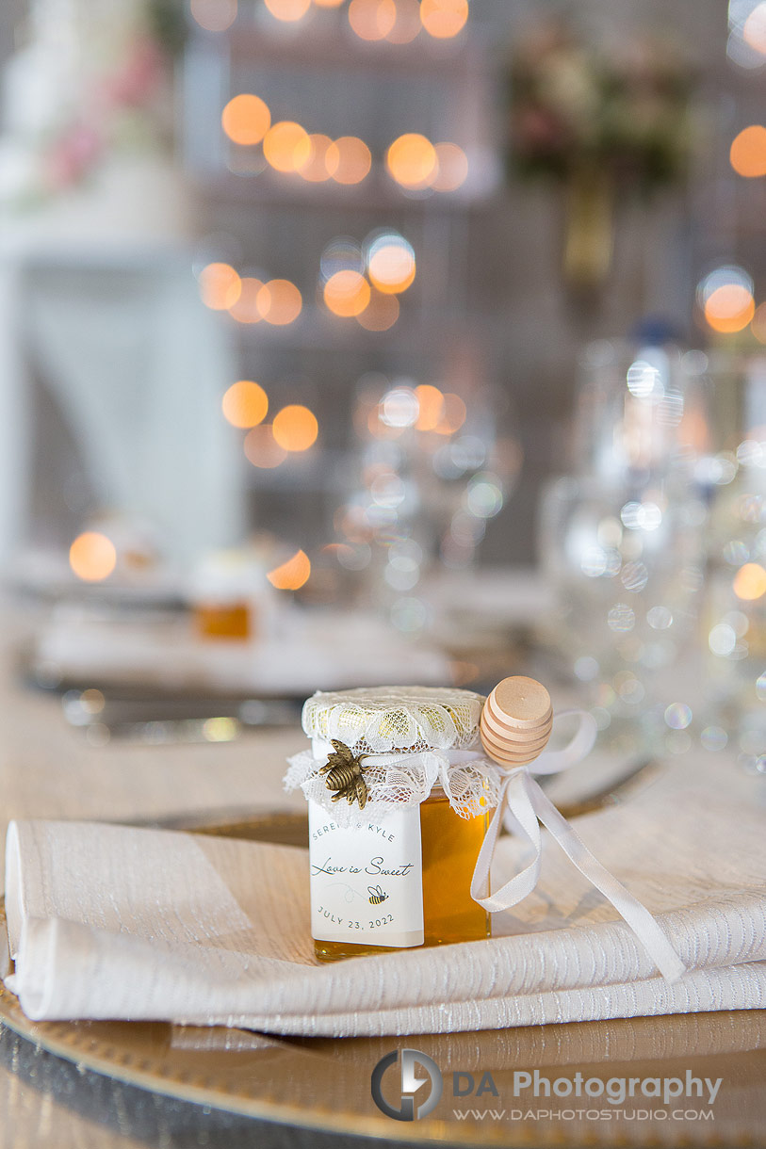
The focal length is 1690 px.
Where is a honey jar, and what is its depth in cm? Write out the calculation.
Location: (394, 818)
Edges: (389, 949), (398, 687)
Size in pixels = sqrt((398 - 389)^2 + (949 - 687)^2) = 262 px
Actual size ≈ 6.7 cm
Depth = focal length * actual size / size in pixels = 1690 * 6.7 / 262 = 43.2 cm
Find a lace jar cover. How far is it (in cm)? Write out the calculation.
Location: (399, 751)
Edges: (291, 757), (500, 771)
Size in pixels = sqrt((500 - 291)^2 + (771 - 757)^2) = 209 px
Actual size ≈ 5.4 cm
Depth = focal length * actual size / size in pixels = 1690 * 5.4 / 209 = 43.7 cm
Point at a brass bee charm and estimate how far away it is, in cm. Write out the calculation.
Location: (345, 774)
Edges: (334, 737), (360, 809)
Size in pixels = sqrt((360 - 334)^2 + (809 - 737)^2) = 77 px
Actual size ≈ 1.9 cm
Depth = focal length * actual size / size in pixels = 1690 * 1.9 / 77 = 41.7 cm
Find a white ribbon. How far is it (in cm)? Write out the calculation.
Location: (542, 809)
Edges: (510, 772), (666, 979)
Size in pixels = sqrt((666 - 510)^2 + (979 - 772)^2) = 259 px
Actual size ≈ 6.8 cm
Depth = focal length * actual size / size in pixels = 1690 * 6.8 / 259 = 44.4 cm
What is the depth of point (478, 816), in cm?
44.6
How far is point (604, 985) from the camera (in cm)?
41.9
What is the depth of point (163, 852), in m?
0.480
